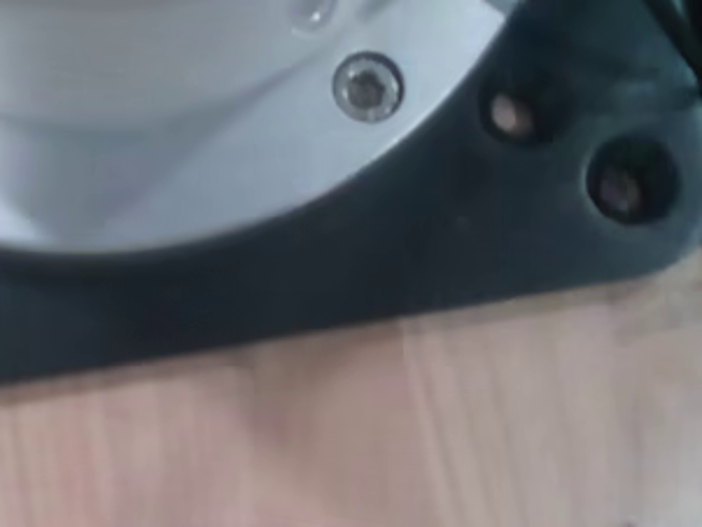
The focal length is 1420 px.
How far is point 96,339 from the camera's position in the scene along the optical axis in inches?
6.39

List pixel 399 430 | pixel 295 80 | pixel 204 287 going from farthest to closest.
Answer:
pixel 399 430, pixel 204 287, pixel 295 80

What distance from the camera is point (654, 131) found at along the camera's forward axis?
190mm

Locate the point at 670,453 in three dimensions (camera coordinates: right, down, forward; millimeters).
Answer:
(42, 25, 189)

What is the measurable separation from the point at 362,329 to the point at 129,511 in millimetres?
38

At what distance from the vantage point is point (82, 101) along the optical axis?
0.400 ft

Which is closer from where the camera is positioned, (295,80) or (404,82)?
(295,80)

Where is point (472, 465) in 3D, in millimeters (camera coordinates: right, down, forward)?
(16, 26, 184)

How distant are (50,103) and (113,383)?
6.3cm

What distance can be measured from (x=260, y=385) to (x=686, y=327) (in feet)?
0.188

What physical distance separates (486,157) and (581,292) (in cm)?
2.9

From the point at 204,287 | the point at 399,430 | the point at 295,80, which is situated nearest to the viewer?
the point at 295,80

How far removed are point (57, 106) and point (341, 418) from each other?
0.238ft

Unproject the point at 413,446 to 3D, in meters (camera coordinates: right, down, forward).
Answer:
(0.008, 0.024, 0.183)

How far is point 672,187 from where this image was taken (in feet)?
0.622

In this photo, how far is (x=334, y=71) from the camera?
0.444 feet

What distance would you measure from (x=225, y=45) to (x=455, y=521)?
0.089 m

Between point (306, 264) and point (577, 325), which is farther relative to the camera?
point (577, 325)

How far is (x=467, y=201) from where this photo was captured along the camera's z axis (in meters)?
0.175

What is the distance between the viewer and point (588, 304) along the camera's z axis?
190 millimetres

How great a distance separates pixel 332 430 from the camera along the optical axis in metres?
0.182

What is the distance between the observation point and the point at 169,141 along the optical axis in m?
0.140

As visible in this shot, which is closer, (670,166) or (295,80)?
(295,80)
